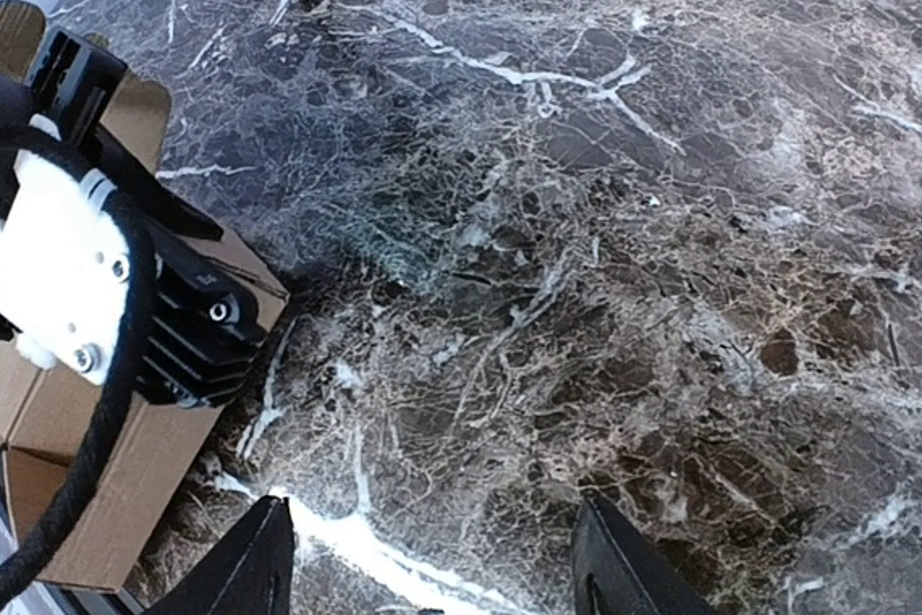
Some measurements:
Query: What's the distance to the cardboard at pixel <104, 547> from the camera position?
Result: About 198 millimetres.
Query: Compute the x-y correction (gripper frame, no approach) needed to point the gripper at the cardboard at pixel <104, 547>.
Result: The gripper should go 152 millimetres to the left and 123 millimetres down.
